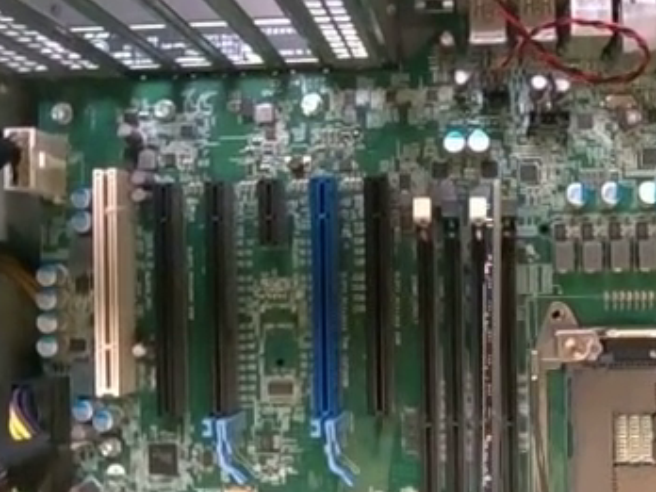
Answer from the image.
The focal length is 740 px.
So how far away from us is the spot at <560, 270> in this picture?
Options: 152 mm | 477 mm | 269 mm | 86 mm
269 mm
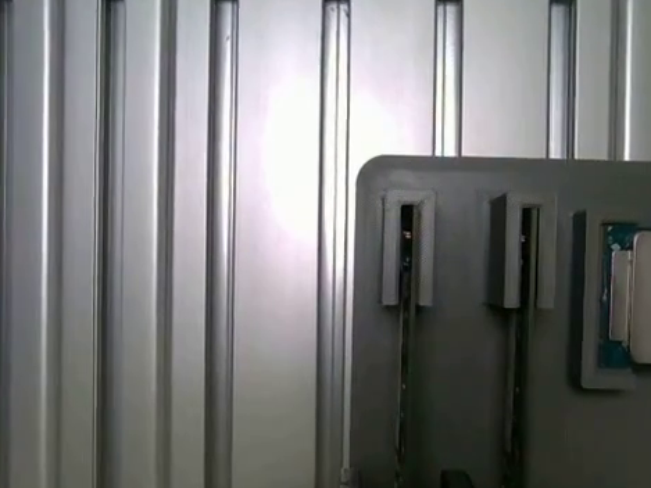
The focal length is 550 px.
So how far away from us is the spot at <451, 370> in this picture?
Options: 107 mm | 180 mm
180 mm
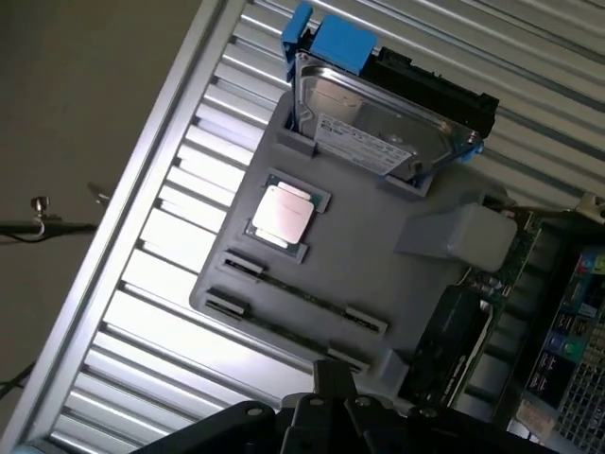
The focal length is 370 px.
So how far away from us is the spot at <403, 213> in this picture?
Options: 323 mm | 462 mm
323 mm
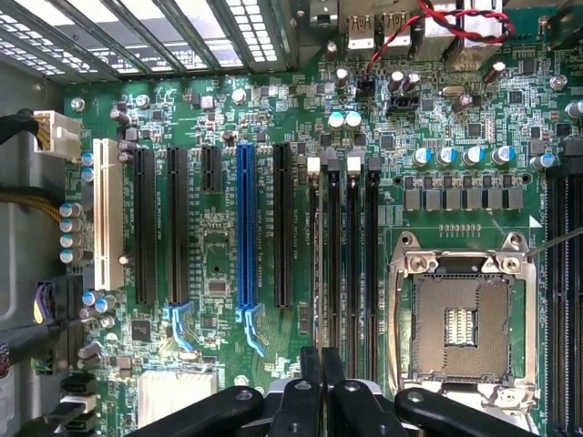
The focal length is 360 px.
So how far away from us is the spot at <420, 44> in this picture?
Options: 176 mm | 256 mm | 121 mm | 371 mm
176 mm
